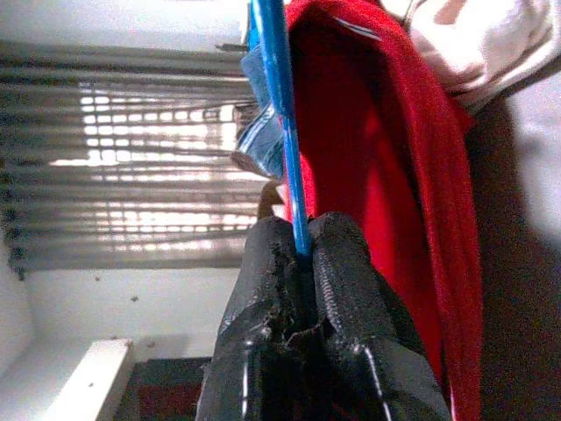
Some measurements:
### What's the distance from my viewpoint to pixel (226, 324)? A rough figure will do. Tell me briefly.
Estimated at 6 cm.

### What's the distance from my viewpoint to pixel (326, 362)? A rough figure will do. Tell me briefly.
Estimated at 6 cm.

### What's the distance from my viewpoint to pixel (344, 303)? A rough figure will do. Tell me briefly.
Estimated at 6 cm.

